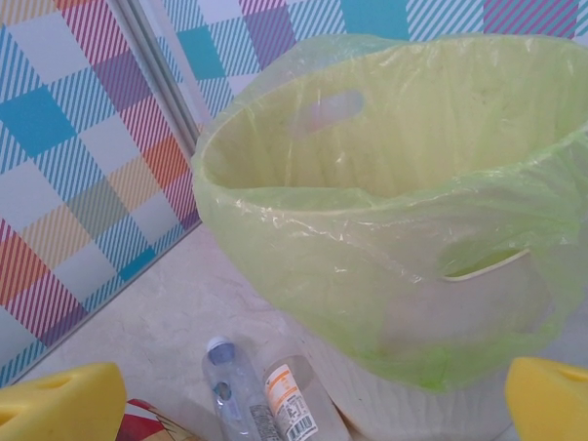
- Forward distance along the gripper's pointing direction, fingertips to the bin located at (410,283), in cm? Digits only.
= 8.2
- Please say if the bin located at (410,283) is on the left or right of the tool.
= right
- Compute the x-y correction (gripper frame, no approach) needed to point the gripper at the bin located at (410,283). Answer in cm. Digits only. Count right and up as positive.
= (4.6, -2.6)
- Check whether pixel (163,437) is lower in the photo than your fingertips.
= yes
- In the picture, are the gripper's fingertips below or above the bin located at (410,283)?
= below
